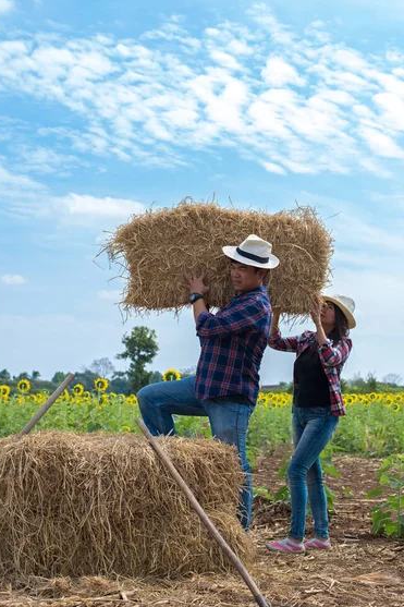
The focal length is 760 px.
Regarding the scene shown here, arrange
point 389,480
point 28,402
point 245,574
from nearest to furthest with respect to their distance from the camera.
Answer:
point 245,574 → point 389,480 → point 28,402

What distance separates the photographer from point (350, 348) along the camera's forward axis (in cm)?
544

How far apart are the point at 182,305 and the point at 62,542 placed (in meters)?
1.78

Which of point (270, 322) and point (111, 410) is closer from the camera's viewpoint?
point (270, 322)

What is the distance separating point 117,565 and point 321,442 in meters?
1.71

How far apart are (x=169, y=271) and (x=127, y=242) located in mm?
400

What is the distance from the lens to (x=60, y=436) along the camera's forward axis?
4749mm

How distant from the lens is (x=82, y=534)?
4.48m

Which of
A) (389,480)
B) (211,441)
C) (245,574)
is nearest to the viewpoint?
(245,574)

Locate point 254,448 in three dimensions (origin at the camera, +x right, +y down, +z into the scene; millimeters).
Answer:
(683, 1891, 9863)

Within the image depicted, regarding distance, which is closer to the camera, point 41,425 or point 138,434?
point 138,434

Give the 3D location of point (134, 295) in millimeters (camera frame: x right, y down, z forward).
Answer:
(-480, -54, 5377)

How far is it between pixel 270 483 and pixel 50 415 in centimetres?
289

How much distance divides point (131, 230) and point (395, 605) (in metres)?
2.96

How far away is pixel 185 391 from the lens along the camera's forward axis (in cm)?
511

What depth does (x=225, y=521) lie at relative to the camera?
4.70 m

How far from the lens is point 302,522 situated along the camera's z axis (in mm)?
5419

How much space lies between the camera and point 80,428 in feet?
28.4

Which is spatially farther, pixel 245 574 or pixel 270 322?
pixel 270 322

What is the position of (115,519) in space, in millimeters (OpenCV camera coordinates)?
(-508, 1272, 4456)

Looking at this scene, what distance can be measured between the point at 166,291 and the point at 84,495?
153 centimetres

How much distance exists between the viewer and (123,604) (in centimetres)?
394

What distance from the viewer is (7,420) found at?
30.1 feet
